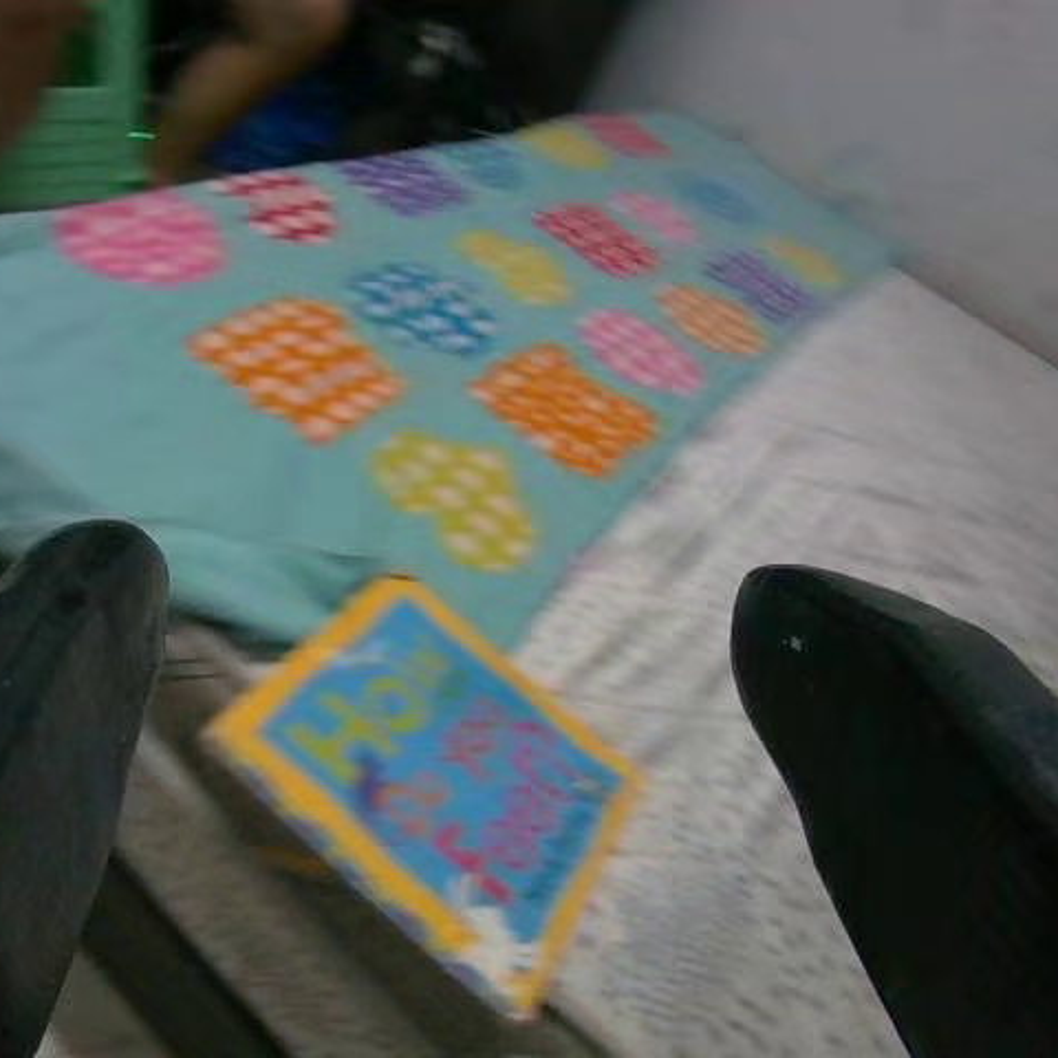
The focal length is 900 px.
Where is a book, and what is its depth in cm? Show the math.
Location: (435, 772)
Edge pixels: (299, 647), (582, 908)
Size in pixels = √((582 - 299)² + (908 - 647)²) = 385 px
True size ≈ 18.5 cm
Depth = focal length × true size / size in pixels = 900 × 18.5 / 385 = 43.2 cm
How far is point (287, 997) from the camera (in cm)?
47.9
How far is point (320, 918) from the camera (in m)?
0.431
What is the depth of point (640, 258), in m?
0.988
